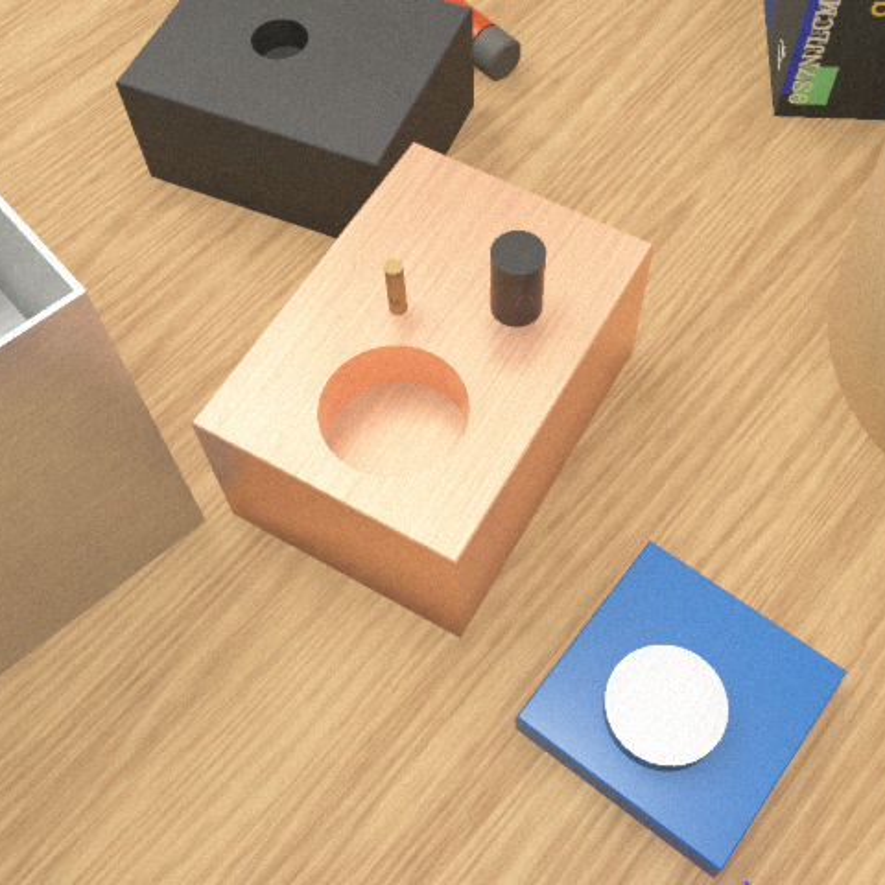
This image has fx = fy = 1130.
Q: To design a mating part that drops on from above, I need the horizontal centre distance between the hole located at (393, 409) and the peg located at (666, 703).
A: 9.5 centimeters
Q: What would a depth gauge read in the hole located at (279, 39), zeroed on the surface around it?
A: 1.1 centimeters
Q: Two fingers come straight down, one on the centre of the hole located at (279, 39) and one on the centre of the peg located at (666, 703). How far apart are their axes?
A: 23.7 centimeters
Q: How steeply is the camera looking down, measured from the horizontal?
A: 61°
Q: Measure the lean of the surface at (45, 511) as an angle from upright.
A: 0°
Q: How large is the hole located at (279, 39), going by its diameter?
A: 1.9 centimeters
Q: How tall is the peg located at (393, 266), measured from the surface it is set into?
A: 1.8 centimeters
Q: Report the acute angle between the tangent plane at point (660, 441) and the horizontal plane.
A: 0°
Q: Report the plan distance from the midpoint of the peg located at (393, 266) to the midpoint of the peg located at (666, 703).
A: 11.8 centimeters
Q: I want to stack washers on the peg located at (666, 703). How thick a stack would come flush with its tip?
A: 0.7 centimeters
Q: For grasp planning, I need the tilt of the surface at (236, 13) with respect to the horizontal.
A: 0°
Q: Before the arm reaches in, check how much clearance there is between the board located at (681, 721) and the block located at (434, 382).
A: 2.7 centimeters
